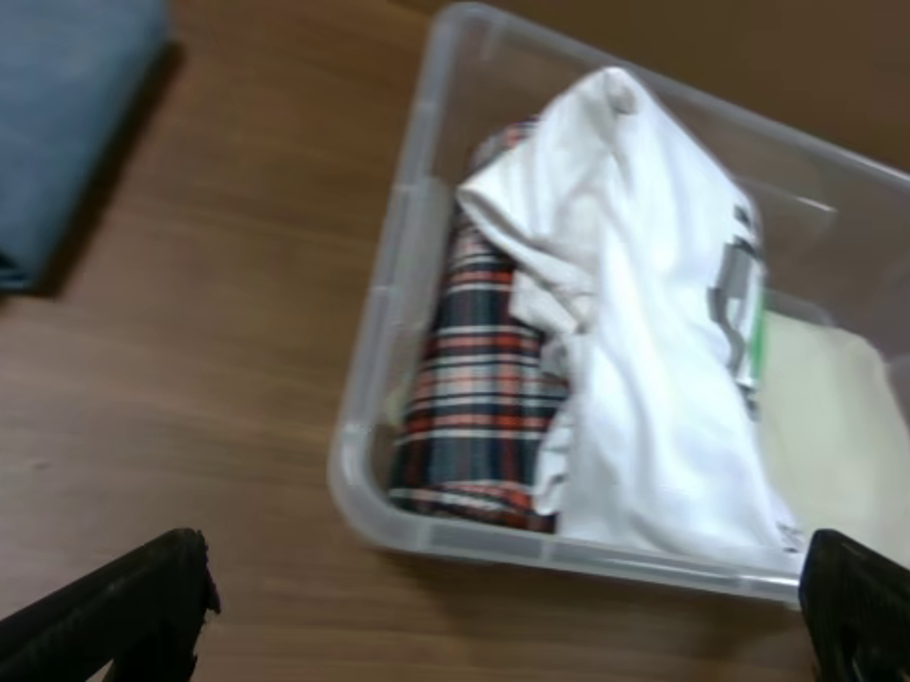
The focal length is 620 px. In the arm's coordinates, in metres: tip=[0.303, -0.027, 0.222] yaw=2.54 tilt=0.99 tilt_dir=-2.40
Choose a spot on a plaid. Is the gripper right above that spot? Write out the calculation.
Plaid: pixel (480, 379)
Spot straight below the gripper: (343, 634)
Gap right in the image: about 0.037 m
Gap up in the image: about 0.101 m
Image right, in the arm's axes = (cos(yaw), sin(yaw)) = (cos(2.54), sin(2.54)) = (-0.824, 0.566)
Image up, in the arm's axes = (-sin(yaw), cos(yaw)) = (-0.566, -0.824)
Move = gap right * image right + gap up * image up = 0.037 * (-0.824, 0.566) + 0.101 * (-0.566, -0.824) = (-0.088, -0.062) m
Goal = tip + move = (0.303, -0.027) + (-0.088, -0.062) = (0.215, -0.089) m
Length of the move = sqrt((-0.088)^2 + (-0.062)^2) = 0.108 m
Lined up (within 0.02 m)? 0.108 >= 0.02, so no
